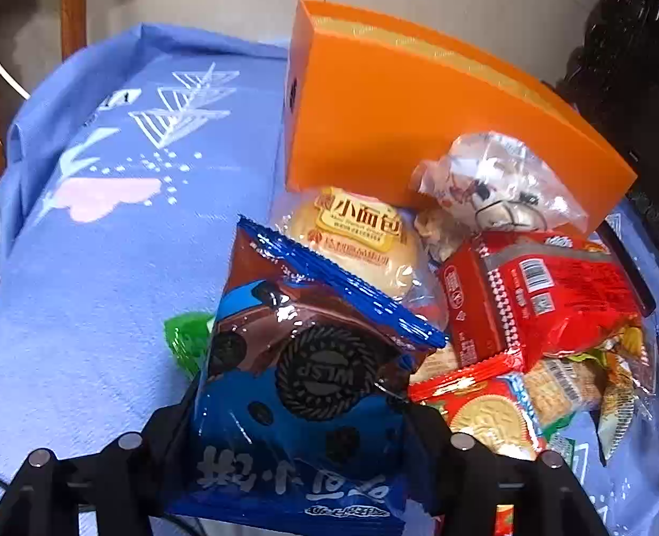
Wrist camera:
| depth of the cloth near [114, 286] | 15.4 cm |
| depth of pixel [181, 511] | 6.7 cm |
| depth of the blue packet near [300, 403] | 8.6 cm |
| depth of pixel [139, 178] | 20.9 cm |
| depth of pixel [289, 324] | 9.3 cm |
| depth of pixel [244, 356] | 8.8 cm |
